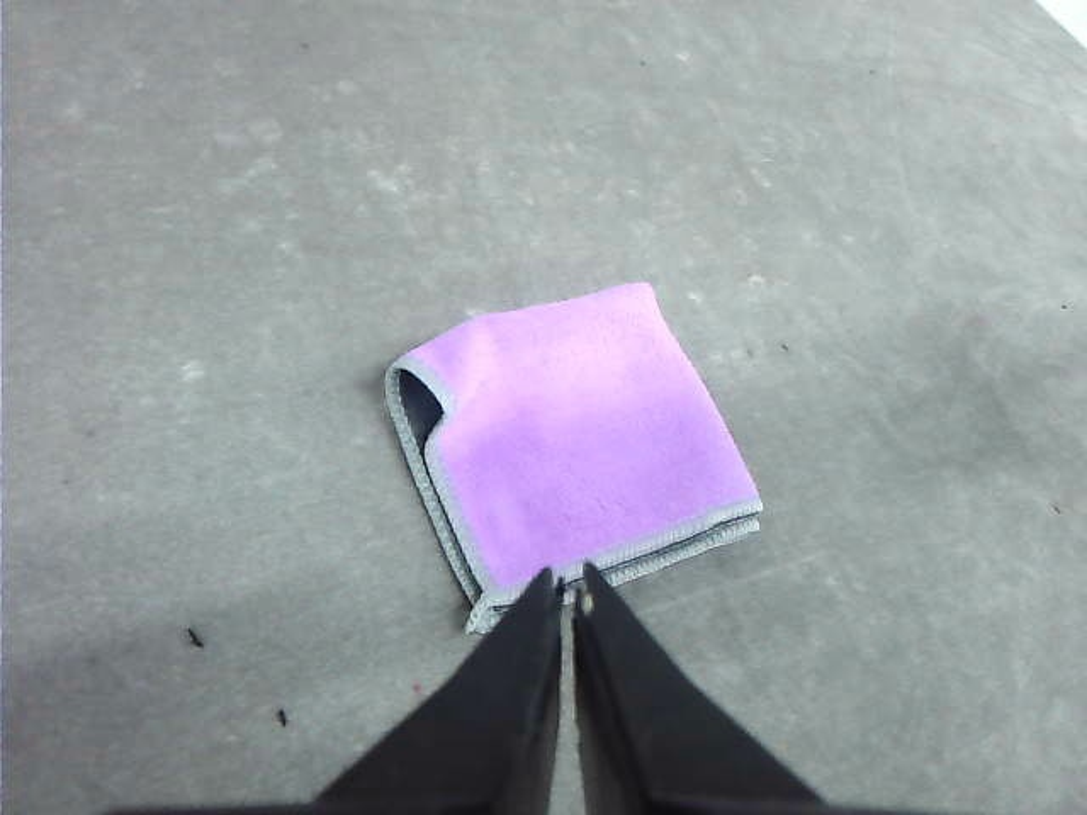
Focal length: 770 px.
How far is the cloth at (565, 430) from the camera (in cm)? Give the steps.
True size ≈ 12.3 cm
Opposite edges: (522, 309), (620, 581)
Size in the image = sqrt((620 - 522)^2 + (581 - 309)^2) = 289 px
Distance = focal length * true size / size in the image = 770 * 12.3 / 289 = 32.8 cm
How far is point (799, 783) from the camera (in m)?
0.073
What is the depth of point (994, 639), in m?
0.361
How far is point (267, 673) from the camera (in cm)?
25.7
